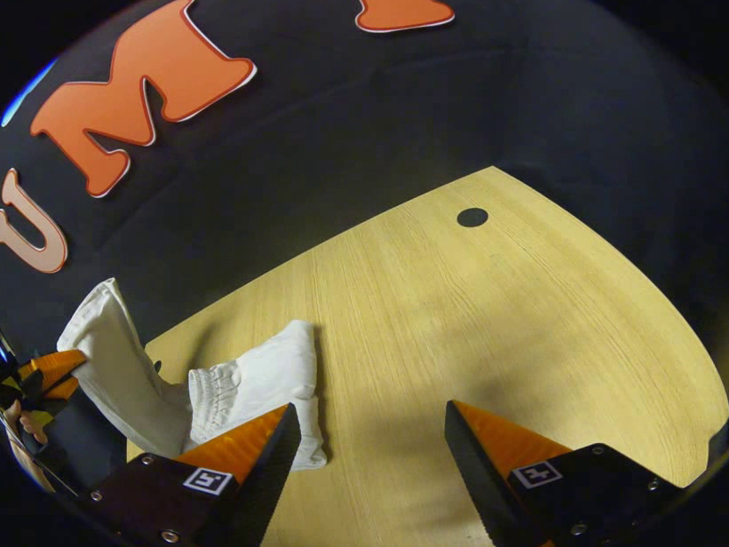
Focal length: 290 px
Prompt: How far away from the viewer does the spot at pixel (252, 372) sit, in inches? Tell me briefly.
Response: 15.9 in, roughly.

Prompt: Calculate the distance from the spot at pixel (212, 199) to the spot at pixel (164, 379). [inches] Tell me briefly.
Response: 19.9 in or so.

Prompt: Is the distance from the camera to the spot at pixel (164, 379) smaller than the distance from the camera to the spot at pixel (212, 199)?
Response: No

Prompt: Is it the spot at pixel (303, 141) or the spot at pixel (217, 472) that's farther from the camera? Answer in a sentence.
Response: The spot at pixel (303, 141) is the more distant one.

